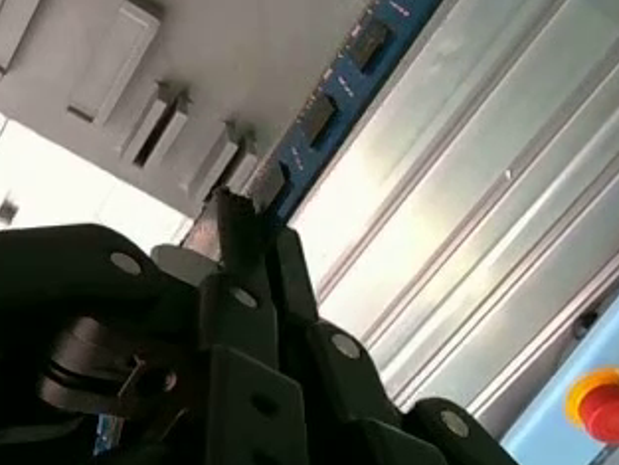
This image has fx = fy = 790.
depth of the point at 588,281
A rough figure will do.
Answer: 0.43 meters
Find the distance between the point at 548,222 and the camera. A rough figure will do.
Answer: 0.41 meters
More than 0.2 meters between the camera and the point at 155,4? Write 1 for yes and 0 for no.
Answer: 1
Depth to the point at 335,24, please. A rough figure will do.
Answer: 0.35 meters
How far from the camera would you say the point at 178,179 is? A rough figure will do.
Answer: 0.37 meters
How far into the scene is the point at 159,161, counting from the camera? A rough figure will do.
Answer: 0.34 meters
